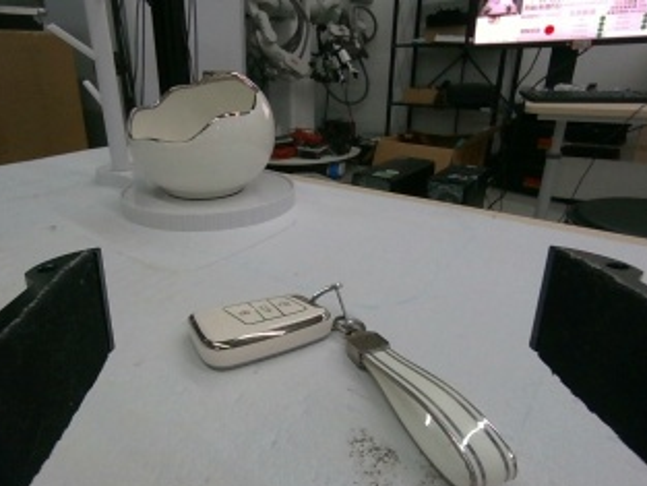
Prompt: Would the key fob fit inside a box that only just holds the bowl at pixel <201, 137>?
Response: Yes.

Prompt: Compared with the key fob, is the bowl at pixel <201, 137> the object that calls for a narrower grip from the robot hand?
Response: No.

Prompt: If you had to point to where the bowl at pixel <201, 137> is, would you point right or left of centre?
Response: Left.

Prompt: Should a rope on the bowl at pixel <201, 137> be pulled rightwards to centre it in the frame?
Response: Yes.

